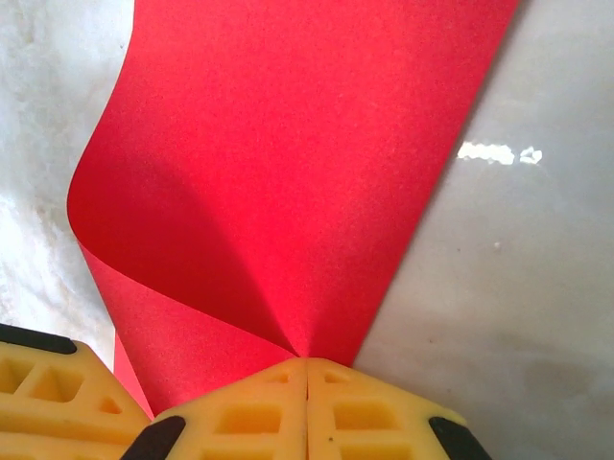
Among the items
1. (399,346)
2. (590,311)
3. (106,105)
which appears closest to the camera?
(590,311)

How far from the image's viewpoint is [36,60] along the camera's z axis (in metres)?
0.142

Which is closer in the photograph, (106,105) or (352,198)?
(352,198)

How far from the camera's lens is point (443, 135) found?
0.063 metres

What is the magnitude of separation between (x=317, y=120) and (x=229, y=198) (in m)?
0.032

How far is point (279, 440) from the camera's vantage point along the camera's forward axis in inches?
2.26

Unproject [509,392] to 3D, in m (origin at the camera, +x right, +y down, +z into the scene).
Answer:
(0.036, 0.028, 0.067)

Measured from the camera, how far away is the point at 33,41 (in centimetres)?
14.1

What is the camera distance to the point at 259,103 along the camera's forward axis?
3.27 inches

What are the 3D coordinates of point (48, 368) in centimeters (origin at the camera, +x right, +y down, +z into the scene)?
(-6.8, 3.5, 9.8)

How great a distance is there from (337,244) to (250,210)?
0.024 meters

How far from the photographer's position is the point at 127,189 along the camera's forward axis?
0.387ft

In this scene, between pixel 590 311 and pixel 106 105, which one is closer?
pixel 590 311

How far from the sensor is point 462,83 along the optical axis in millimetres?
60

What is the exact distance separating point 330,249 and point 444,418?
3.8 centimetres

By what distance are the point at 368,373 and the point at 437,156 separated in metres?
0.049

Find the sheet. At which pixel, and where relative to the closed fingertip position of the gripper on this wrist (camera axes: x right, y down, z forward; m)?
(288,172), offset (-0.005, -0.049, -0.011)

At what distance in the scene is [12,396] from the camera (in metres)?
0.089
